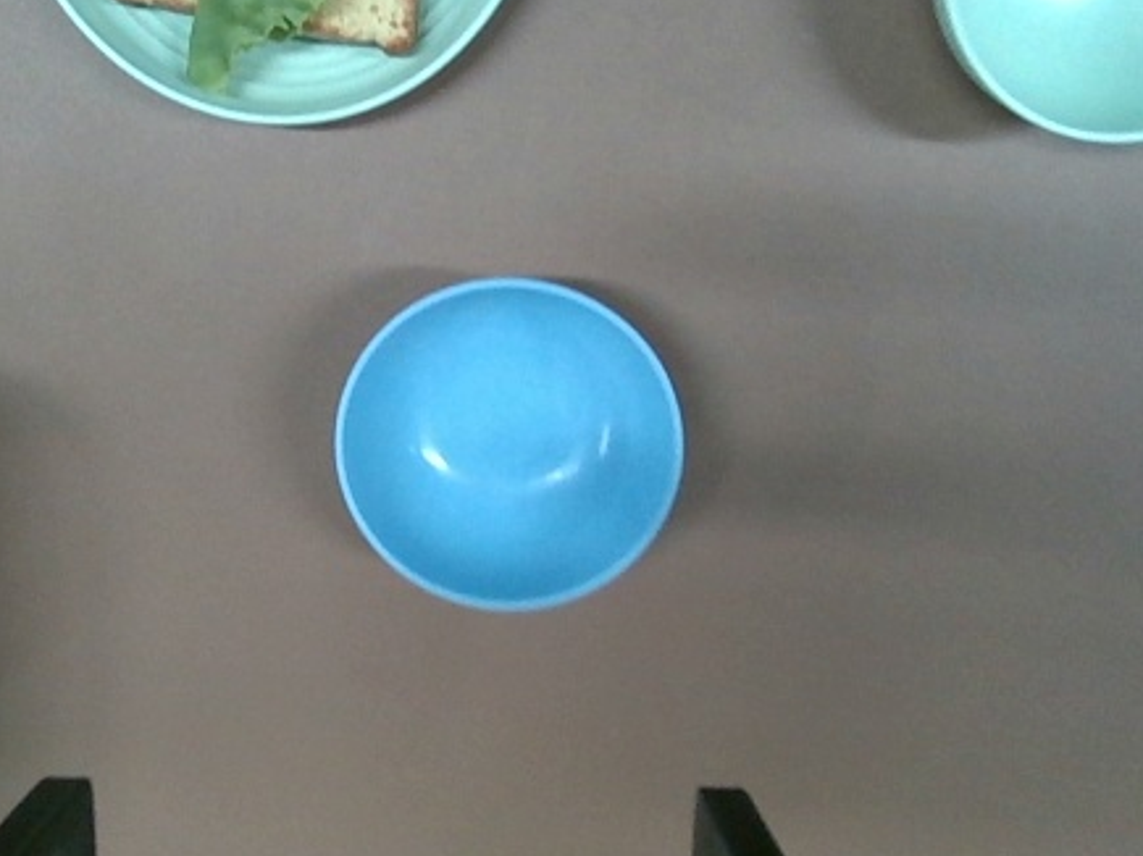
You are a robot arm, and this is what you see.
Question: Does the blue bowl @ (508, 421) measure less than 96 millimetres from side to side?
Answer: no

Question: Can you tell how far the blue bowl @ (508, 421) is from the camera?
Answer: From the viewpoint of this photo, the blue bowl @ (508, 421) is 43.7 centimetres away.

